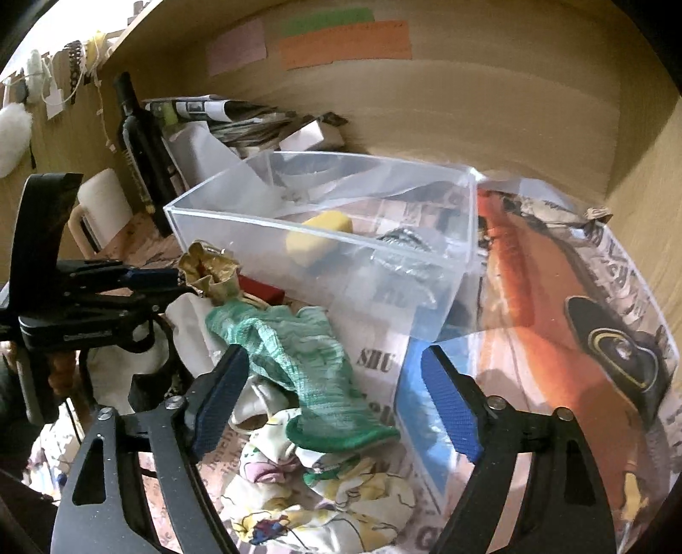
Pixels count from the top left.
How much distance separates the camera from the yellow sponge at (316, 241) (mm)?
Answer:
151 mm
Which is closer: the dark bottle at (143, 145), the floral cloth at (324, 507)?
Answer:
the floral cloth
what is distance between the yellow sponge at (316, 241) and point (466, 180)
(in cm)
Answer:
17.5 cm
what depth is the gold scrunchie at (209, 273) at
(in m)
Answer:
0.167 m
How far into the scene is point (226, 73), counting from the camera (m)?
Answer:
0.350 m
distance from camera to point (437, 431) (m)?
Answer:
0.120 m
